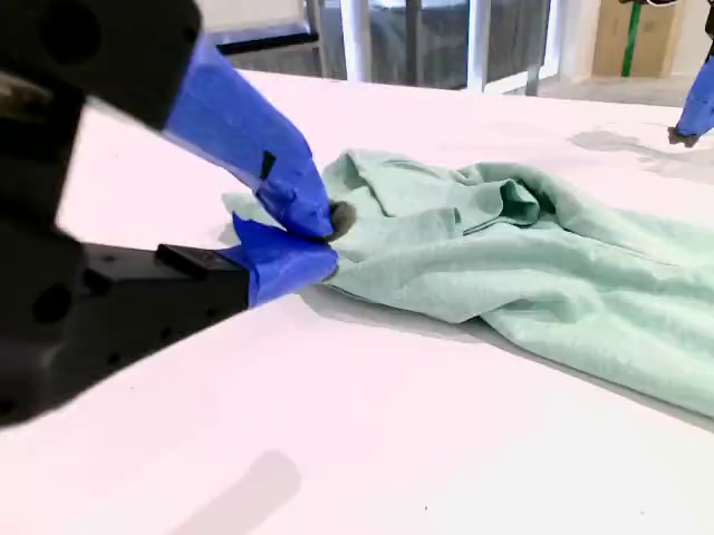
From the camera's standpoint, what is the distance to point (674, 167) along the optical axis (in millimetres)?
271
